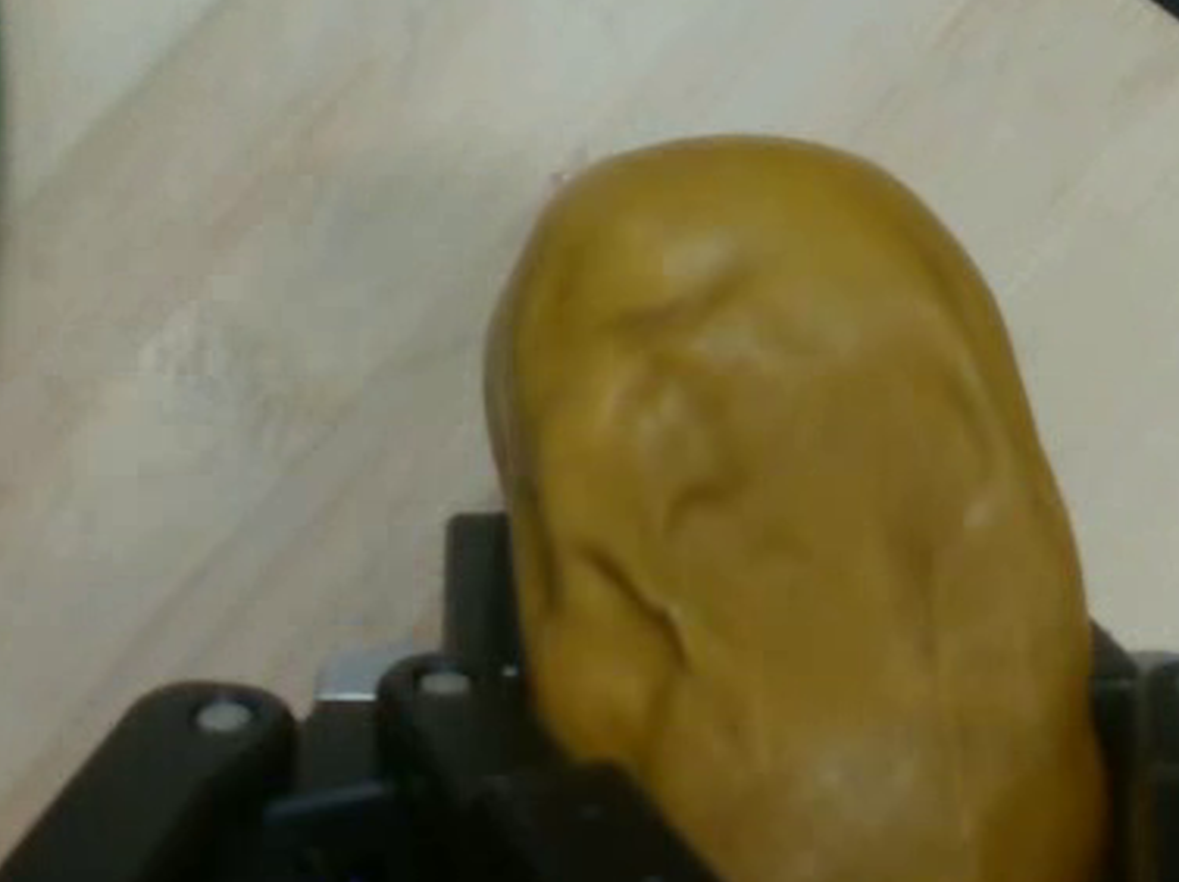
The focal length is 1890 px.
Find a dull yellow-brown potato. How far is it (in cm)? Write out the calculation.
Pixel: (799, 564)
Endpoints: (522, 581), (1055, 493)
Apparent span = sqrt((1055 - 522)^2 + (581 - 493)^2) = 540 px
Actual span: about 4.1 cm
Depth = focal length * actual span / apparent span = 1890 * 4.1 / 540 = 14.3 cm
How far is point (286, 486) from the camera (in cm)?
24.0
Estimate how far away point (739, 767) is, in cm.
13.1
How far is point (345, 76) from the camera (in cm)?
25.4
